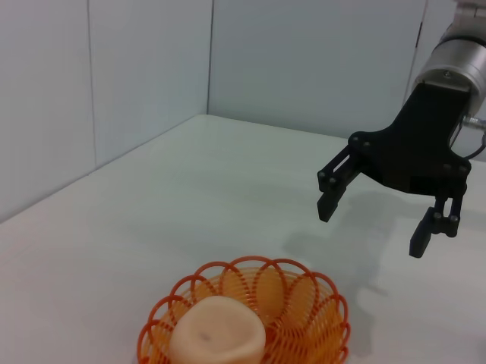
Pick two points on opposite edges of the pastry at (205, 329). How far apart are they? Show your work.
Real size ≈ 6.1 cm
Edges: (173, 329), (264, 329)
Apparent size = 264 - 173 = 91 px
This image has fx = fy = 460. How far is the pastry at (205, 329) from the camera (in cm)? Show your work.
Depth = focal length × real size / apparent size = 460 × 6.1 / 91 = 30.8 cm
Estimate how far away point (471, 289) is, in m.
0.476
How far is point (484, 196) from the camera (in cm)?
69.9
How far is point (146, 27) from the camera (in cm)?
70.2
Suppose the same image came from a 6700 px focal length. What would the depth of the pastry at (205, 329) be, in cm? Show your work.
Depth = focal length × real size / apparent size = 6700 × 6.1 / 91 = 449.1 cm
